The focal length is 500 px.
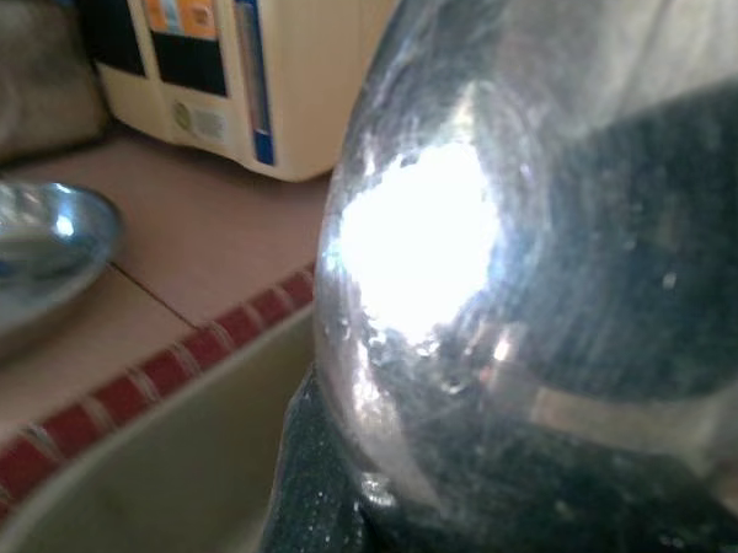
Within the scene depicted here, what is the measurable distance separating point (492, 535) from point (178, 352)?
18.5 cm

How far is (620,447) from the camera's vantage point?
58 millimetres

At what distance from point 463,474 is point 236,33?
278 mm

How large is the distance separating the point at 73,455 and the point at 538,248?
0.193 m

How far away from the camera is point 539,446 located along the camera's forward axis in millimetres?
62

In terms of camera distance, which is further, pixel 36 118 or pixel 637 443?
pixel 36 118

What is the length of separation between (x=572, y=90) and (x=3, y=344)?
0.234 meters

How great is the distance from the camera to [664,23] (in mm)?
54

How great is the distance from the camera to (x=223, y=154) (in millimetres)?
328

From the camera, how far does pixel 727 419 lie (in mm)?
54

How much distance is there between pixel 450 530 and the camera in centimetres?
6.9

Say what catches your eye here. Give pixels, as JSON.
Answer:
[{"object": "shiny steel utensil", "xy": [460, 269]}]

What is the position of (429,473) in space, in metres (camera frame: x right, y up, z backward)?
(0.009, -0.028, -0.070)

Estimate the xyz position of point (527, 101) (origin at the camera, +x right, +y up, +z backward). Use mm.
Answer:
(20, 22, -63)

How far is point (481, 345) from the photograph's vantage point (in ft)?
0.215

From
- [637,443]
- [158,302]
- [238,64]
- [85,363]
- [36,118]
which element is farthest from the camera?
[36,118]

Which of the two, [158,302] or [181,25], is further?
[181,25]

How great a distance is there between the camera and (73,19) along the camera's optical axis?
1.183 feet
